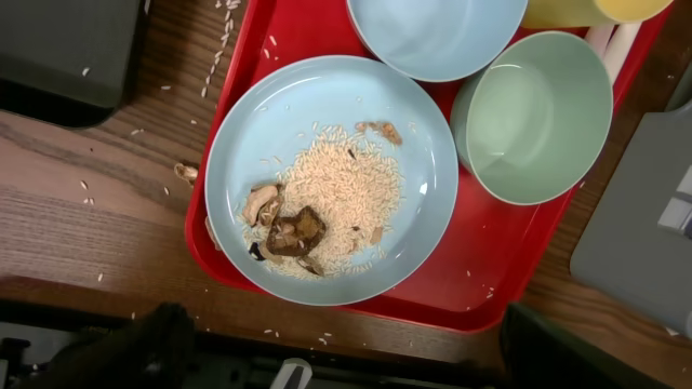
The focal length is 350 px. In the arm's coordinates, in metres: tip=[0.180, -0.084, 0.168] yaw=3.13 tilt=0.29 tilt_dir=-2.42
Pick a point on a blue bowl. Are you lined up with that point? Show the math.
Blue bowl: at (335, 90)
Where the gripper would land: (293, 181)
Gap right in the image ≈ 0.031 m
Gap up in the image ≈ 0.064 m
Image right, in the arm's axes = (cos(yaw), sin(yaw)) = (cos(3.13), sin(3.13)) = (-1.000, 0.012)
Image up, in the arm's axes = (-sin(yaw), cos(yaw)) = (-0.012, -1.000)
Move = gap right × image right + gap up × image up = 0.031 × (-1.000, 0.012) + 0.064 × (-0.012, -1.000) = (-0.032, -0.064) m
New position = tip + move = (0.180, -0.084) + (-0.032, -0.064) = (0.148, -0.148) m
Length of the move = √((-0.032)² + (-0.064)²) = 0.072 m
Lined up (within 0.02 m)? 0.072 ≥ 0.02, so no
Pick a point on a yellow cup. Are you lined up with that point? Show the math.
Yellow cup: at (539, 19)
Where the gripper would land: (293, 181)
Gap right in the image ≈ 0.166 m
Gap up in the image ≈ 0.113 m
Image right, in the arm's axes = (cos(yaw), sin(yaw)) = (cos(3.13), sin(3.13)) = (-1.000, 0.012)
Image up, in the arm's axes = (-sin(yaw), cos(yaw)) = (-0.012, -1.000)
Move = gap right × image right + gap up × image up = 0.166 × (-1.000, 0.012) + 0.113 × (-0.012, -1.000) = (-0.167, -0.111) m
New position = tip + move = (0.180, -0.084) + (-0.167, -0.111) = (0.013, -0.195) m
Length of the move = √((-0.167)² + (-0.111)²) = 0.201 m
Lined up (within 0.02 m)? 0.201 ≥ 0.02, so no
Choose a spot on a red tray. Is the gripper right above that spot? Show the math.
Red tray: at (498, 233)
Where the gripper would land: (293, 181)
Gap right in the image ≈ 0.186 m
Gap up in the image ≈ -0.059 m
Image right, in the arm's axes = (cos(yaw), sin(yaw)) = (cos(3.13), sin(3.13)) = (-1.000, 0.012)
Image up, in the arm's axes = (-sin(yaw), cos(yaw)) = (-0.012, -1.000)
Move = gap right × image right + gap up × image up = 0.186 × (-1.000, 0.012) + (-0.059) × (-0.012, -1.000) = (-0.185, 0.061) m
New position = tip + move = (0.180, -0.084) + (-0.185, 0.061) = (-0.005, -0.023) m
Length of the move = √((-0.185)² + 0.061²) = 0.195 m
Lined up (within 0.02 m)? 0.195 ≥ 0.02, so no
